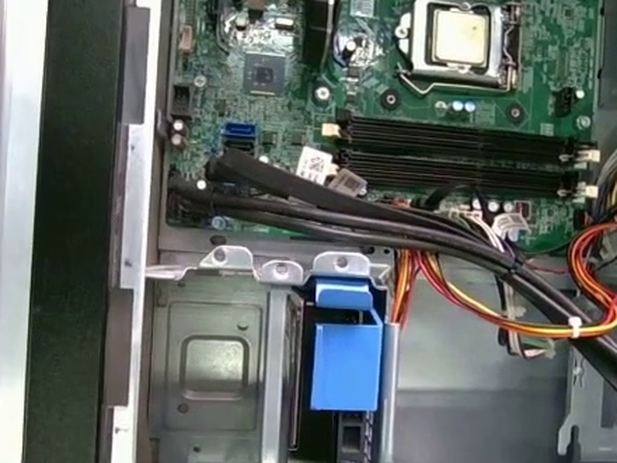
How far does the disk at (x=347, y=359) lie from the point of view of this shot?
approximately 16.6 centimeters
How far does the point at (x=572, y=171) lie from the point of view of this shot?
approximately 30.9 centimeters
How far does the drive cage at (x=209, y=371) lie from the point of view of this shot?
approximately 31.3 centimeters
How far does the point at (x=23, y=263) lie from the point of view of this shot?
approximately 31.2 centimeters
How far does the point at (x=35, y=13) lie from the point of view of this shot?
approximately 32.0 centimeters
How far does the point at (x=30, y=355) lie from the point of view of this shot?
approximately 14.3 centimeters
